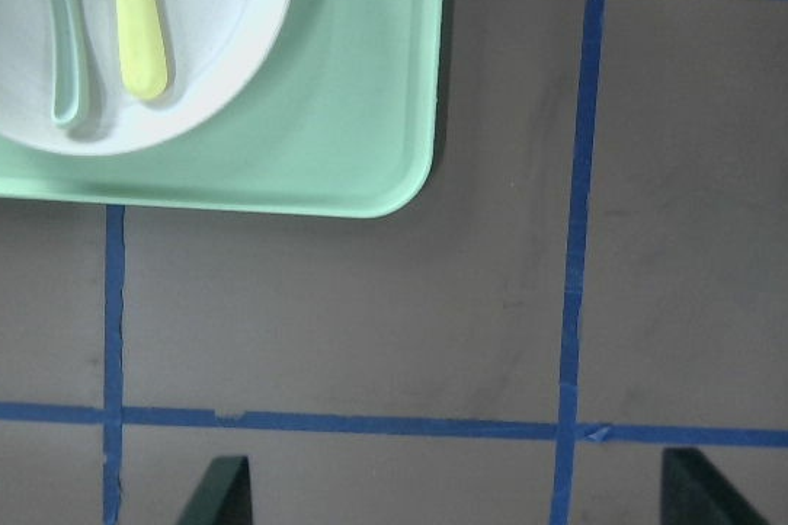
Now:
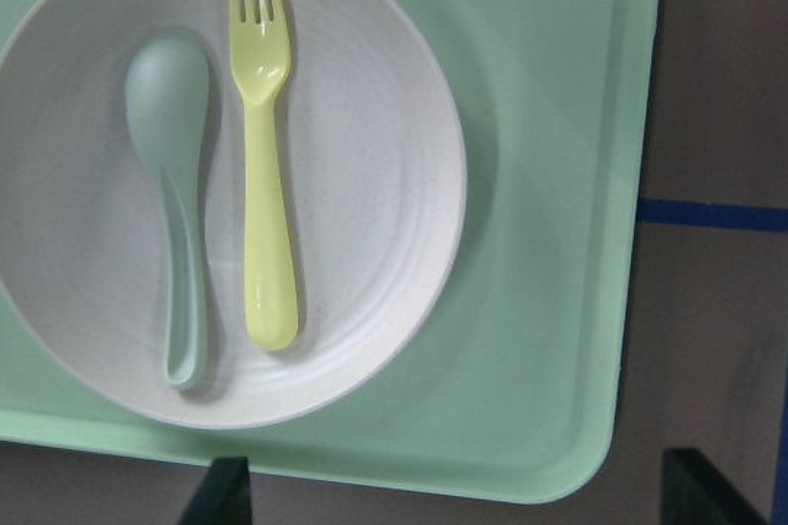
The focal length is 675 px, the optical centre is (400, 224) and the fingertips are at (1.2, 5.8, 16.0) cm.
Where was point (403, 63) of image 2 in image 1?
out of view
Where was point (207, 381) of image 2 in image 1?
[91, 127]
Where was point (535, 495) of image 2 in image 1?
[374, 210]
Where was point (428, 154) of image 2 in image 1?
out of view
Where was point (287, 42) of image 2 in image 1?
out of view
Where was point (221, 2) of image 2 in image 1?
out of view
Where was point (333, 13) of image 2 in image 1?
out of view
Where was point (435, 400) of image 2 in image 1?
[290, 142]
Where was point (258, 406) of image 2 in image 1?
[134, 142]
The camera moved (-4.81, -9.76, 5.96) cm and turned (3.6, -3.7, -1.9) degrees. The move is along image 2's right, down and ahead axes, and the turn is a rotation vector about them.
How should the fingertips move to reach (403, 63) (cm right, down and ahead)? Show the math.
Same point in image 1: out of view, so can't triangulate
Depth by eye ≈ 27.0 cm
Right of the camera = (x - centre x) × depth / focal length = (403 - 400) × 27.0 / 675 = 0.1 cm
Down from the camera = (y - centre y) × depth / focal length = (63 - 224) × 27.0 / 675 = -6.4 cm
From the fingertips = (right, down, depth) - fingertips = (0.1, -6.4, 27.0) - (1.2, 5.8, 16.0) = (-1.1, -12.2, 11.0) cm
If I closed now, would that point be between the fingertips? no
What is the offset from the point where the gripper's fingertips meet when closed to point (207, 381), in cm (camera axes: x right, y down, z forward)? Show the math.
Same point in image 1: (91, 127)
Lens distortion: small
Without the rotation = (91, 127) rotated by (-3.6, 3.7, 1.9) degrees = (147, 163)
Disparity in y = 163 - 381 = -218 px
Pixels from centre = 163 - 224 = -61 px
Depth = (focal length × move down - pixels from centre × move ahead) / disparity = (675 × (-9.76) - (-61) × 5.96) / (-218) = (-6588 - (-363.56)) / (-218) = -6224.44 / (-218) = 28.6 cm
Right of the camera = (x - centre x) × depth / focal length = (207 - 400) × 28.6 / 675 = -8.2 cm
Down from the camera = (y - centre y) × depth / focal length = (381 - 224) × 28.6 / 675 = 6.7 cm
From the fingertips = (right, down, depth) - fingertips = (-8.2, 6.7, 28.6) - (1.2, 5.8, 16.0) = (-9.4, 0.9, 12.6) cm
If I closed now, would that point be between the fingertips? no
